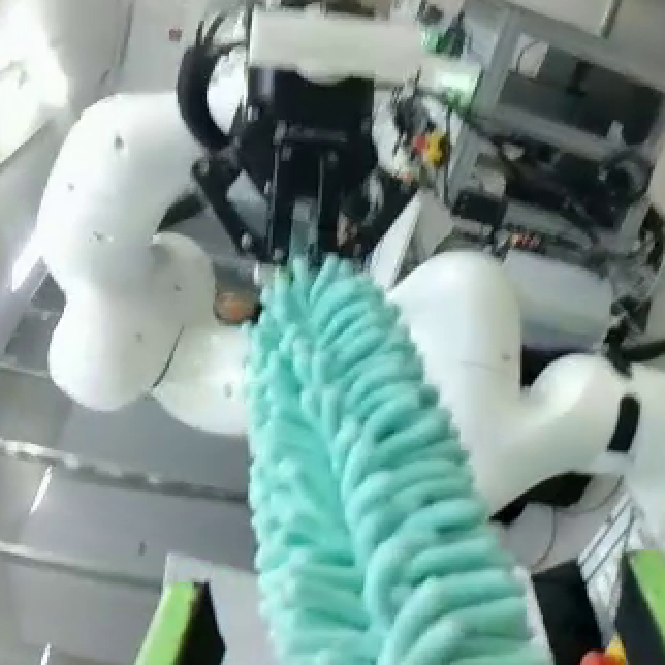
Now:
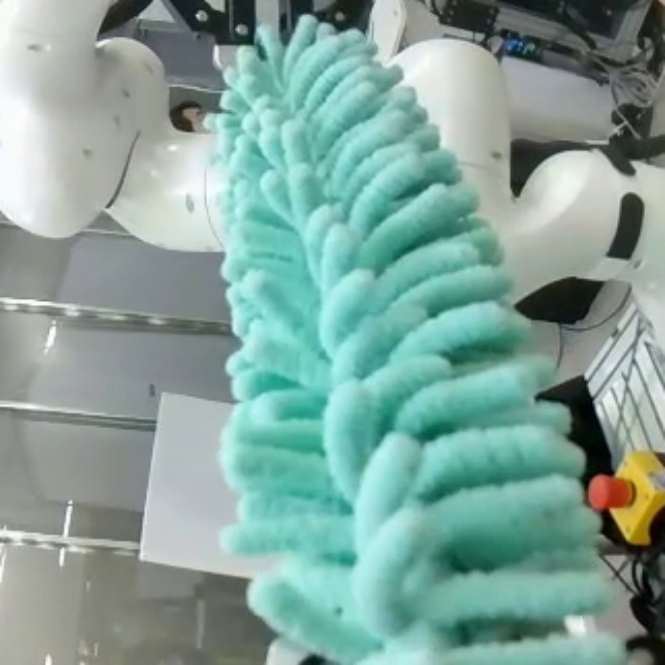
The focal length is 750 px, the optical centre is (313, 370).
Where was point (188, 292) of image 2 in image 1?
[189, 454]
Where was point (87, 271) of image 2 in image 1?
[89, 423]
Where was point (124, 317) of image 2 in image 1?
[122, 473]
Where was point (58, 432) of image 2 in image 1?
[47, 580]
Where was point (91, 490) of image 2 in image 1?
[70, 638]
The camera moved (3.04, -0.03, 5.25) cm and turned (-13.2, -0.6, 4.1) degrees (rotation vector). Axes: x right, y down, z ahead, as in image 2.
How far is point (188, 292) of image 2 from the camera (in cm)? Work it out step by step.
Match in image 1: (189, 454)
Lens distortion: small
With the camera's turn undone = (189, 454) rotated by (13.2, 0.6, -4.1) degrees = (197, 289)
Parallax in x = 197 - 188 = 9 px, too small to triangulate
Depth by eye ≈ 360.3 cm
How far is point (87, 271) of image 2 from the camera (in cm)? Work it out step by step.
Match in image 1: (89, 423)
Lens distortion: too large to triangulate
Depth by eye ≈ 356.9 cm
